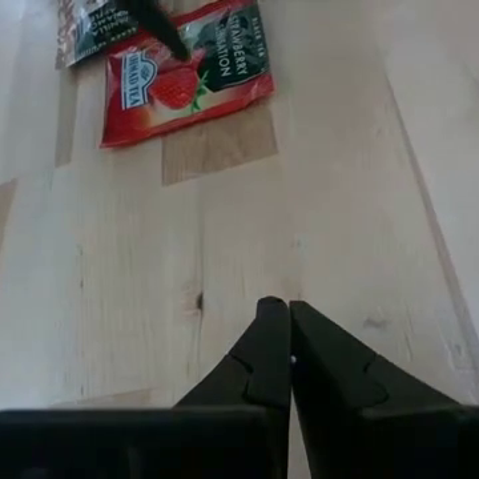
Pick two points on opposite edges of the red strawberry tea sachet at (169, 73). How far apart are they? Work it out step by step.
Actual span ~ 7.5 cm
Opposite edges: (106, 94), (265, 44)
Span in pixels = sqrt((265 - 106)**2 + (94 - 44)**2) = 167 px
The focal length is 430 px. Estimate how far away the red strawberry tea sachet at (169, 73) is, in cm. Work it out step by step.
Depth = focal length * actual span / span in pixels = 430 * 7.5 / 167 = 19.3 cm
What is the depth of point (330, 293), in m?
0.129
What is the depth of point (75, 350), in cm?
14.8
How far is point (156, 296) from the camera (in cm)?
14.7
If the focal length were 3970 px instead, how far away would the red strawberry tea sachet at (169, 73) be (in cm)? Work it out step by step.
Depth = focal length * actual span / span in pixels = 3970 * 7.5 / 167 = 178.3 cm
